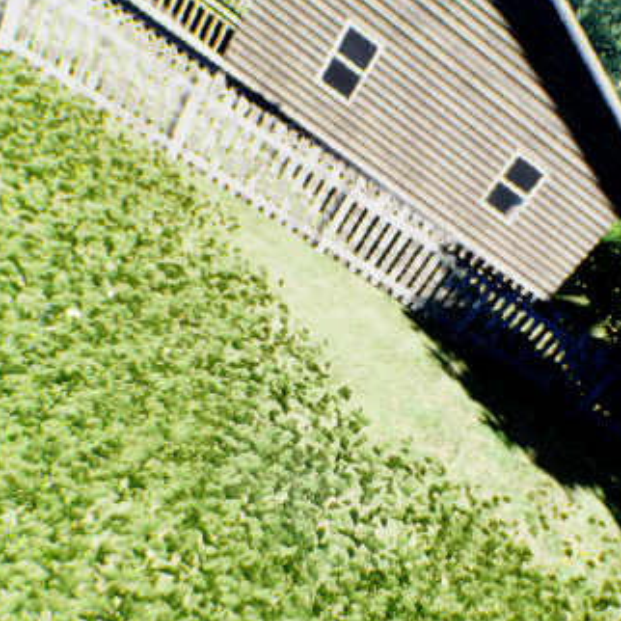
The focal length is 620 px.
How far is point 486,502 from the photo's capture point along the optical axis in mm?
5906

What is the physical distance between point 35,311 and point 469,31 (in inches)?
516

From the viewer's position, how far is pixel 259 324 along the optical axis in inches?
258

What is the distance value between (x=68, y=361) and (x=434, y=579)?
3.17 metres

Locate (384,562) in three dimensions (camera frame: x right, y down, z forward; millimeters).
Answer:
(582, 1944, 4518)

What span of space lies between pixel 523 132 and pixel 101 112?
33.5 ft

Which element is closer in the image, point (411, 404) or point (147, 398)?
point (147, 398)

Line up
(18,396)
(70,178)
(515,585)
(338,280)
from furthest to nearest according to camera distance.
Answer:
1. (338,280)
2. (70,178)
3. (515,585)
4. (18,396)

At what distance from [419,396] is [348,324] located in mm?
1299

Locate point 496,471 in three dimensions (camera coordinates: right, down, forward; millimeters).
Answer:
(2155, 1861, 6726)

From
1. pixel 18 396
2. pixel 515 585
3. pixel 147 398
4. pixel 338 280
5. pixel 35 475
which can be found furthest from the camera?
pixel 338 280

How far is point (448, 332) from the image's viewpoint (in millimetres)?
9731

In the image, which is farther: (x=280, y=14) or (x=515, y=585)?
(x=280, y=14)

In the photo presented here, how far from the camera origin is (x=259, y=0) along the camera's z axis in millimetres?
15589

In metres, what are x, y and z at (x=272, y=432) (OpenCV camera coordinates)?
(-0.29, 1.04, 5.10)

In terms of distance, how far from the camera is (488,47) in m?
14.7

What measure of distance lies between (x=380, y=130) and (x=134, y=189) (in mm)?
9740

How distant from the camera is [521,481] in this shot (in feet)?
22.5

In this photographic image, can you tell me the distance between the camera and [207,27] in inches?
766

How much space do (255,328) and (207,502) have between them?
8.26 ft

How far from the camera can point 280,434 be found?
5114 millimetres

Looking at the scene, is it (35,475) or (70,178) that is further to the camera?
(70,178)

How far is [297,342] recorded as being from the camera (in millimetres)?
6657
